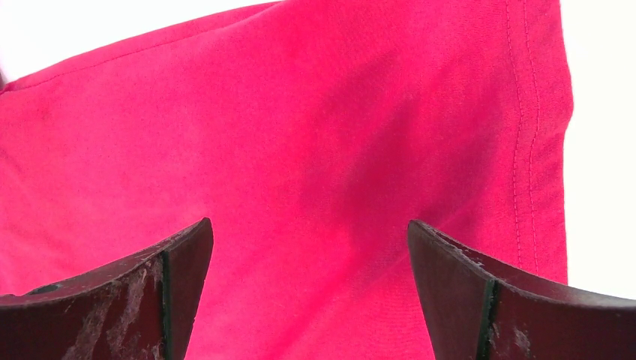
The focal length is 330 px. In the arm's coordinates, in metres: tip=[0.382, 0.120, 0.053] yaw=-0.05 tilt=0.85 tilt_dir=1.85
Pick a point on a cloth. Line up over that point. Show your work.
Cloth: at (316, 120)
Where the gripper would land: (332, 214)
Gap right in the picture ≈ -0.009 m
Gap up in the picture ≈ 0.052 m
Picture right, in the arm's axes = (cos(yaw), sin(yaw)) = (cos(-0.05), sin(-0.05)) = (0.999, -0.050)
Picture up, in the arm's axes = (-sin(yaw), cos(yaw)) = (0.050, 0.999)
Move = gap right * picture right + gap up * picture up = -0.009 * (0.999, -0.050) + 0.052 * (0.050, 0.999) = (-0.006, 0.052) m
Goal = tip + move = (0.382, 0.120) + (-0.006, 0.052) = (0.376, 0.172) m
Length of the move = sqrt((-0.006)^2 + 0.052^2) = 0.052 m
Lined up before moving (within 0.02 m)? 0.052 >= 0.02, so no
